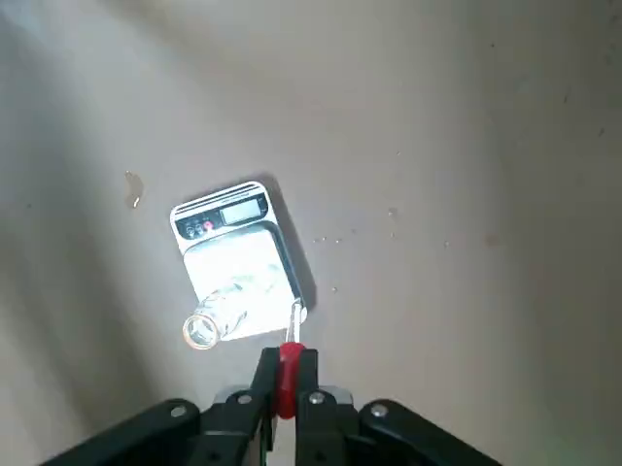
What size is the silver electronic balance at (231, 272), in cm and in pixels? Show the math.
True span ≈ 19.9 cm
Edge pixels: (211, 194), (248, 335)
Span in pixels = √((248 − 211)² + (335 − 194)²) = 146 px
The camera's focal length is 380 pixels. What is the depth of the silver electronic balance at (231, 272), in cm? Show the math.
Depth = focal length × true span / span in pixels = 380 × 19.9 / 146 = 51.8 cm
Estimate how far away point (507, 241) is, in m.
0.462
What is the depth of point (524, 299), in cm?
47.4
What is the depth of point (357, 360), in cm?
53.4
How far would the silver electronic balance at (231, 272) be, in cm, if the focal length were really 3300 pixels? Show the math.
Depth = focal length × true span / span in pixels = 3300 × 19.9 / 146 = 449.8 cm
